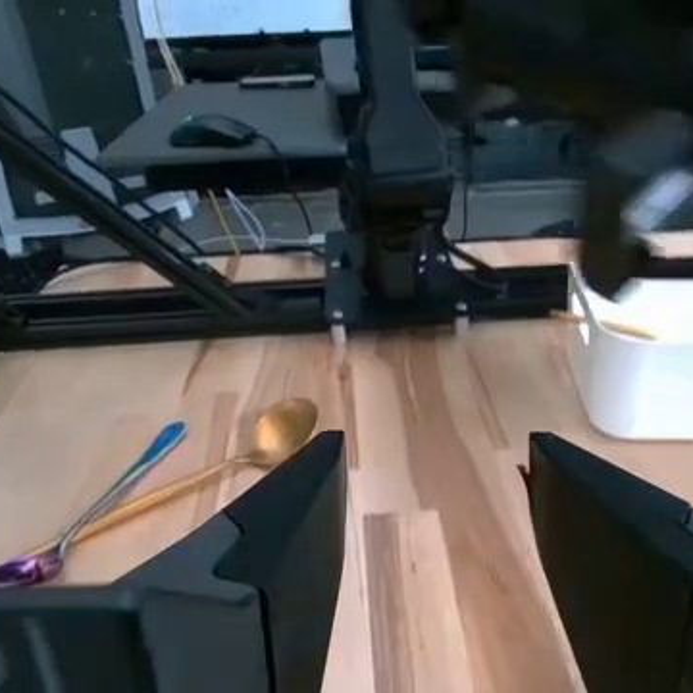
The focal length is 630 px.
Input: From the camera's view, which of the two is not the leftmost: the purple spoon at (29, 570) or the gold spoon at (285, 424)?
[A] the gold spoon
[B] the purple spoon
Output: A
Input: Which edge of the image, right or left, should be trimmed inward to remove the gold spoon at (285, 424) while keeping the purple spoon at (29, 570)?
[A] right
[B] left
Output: A
